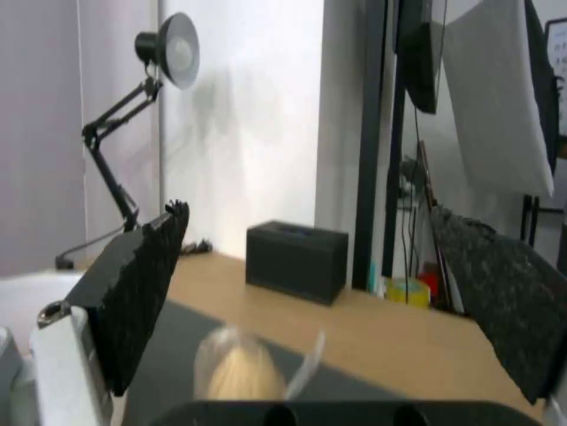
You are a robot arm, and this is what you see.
The camera's distance to point (527, 176) comes out to 52.2 inches.
Point (131, 37) appears at a camera distance of 36.0 inches.
Point (380, 59) and point (551, 99) sit about 45.2 inches from each other.
Straight-line distance, point (35, 35) to point (88, 202): 16.9 inches.
Point (88, 202) lies at roughly 42.3 inches from the camera.
